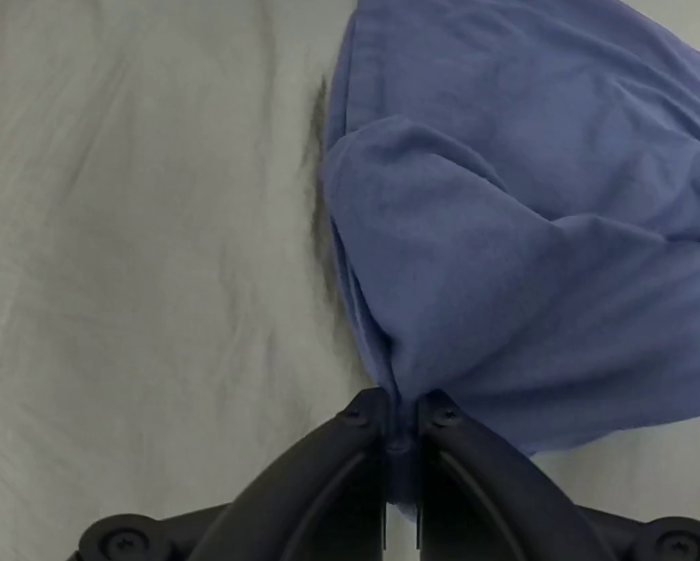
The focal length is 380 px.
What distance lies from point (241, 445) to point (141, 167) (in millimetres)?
154

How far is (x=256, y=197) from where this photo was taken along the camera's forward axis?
0.612ft

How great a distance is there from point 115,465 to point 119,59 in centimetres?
25.6

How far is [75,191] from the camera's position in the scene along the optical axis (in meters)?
0.190

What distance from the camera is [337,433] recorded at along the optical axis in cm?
8.9

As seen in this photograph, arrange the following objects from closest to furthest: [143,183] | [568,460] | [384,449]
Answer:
[384,449] → [568,460] → [143,183]

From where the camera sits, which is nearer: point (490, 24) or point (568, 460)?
point (568, 460)

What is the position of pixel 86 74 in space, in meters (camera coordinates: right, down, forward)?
(-0.201, -0.140, 0.214)

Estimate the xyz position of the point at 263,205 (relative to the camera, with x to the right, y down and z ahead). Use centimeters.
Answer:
(-4.3, -3.6, 18.5)

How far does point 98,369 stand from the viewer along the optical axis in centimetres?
16.6

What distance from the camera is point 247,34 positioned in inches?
8.54

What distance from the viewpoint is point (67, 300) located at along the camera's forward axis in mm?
174

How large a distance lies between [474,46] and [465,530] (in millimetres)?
251

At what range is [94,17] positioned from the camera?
0.763 ft

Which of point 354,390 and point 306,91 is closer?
point 354,390

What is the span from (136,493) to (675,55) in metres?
0.457

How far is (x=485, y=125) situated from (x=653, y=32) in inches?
7.83

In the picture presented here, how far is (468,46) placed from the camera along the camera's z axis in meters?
0.206

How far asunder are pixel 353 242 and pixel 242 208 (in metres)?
0.068

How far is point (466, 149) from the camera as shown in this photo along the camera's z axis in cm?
17.0

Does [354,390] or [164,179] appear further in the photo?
[164,179]

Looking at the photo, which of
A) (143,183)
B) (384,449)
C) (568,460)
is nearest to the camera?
(384,449)

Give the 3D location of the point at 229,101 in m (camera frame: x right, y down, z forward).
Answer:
(-0.073, -0.102, 0.202)
